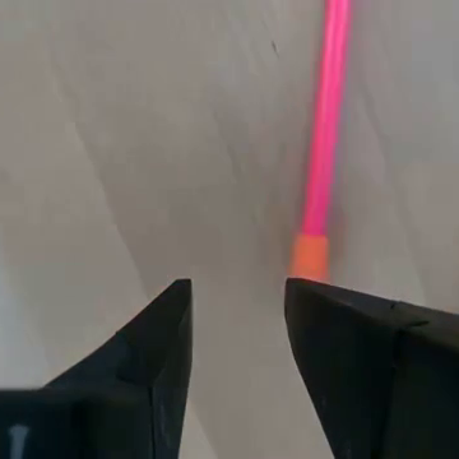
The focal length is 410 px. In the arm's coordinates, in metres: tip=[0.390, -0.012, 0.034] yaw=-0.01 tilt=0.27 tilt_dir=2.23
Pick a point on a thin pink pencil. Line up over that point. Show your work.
Thin pink pencil: at (323, 140)
Going straight down, the gripper lands at: (256, 261)
Offset right in the picture ≈ 0.021 m
Offset up in the picture ≈ 0.042 m
Picture right, in the arm's axes = (cos(yaw), sin(yaw)) = (cos(-0.01), sin(-0.01)) = (1.000, -0.010)
Picture up, in the arm's axes = (-sin(yaw), cos(yaw)) = (0.010, 1.000)
Move = offset right * picture right + offset up * picture up = 0.021 * (1.000, -0.010) + 0.042 * (0.010, 1.000) = (0.021, 0.042) m
New position = tip + move = (0.390, -0.012) + (0.021, 0.042) = (0.411, 0.030) m
Length of the move = sqrt(0.021^2 + 0.042^2) = 0.047 m
Already lined up (within 0.02 m)? 0.047 >= 0.02, so no
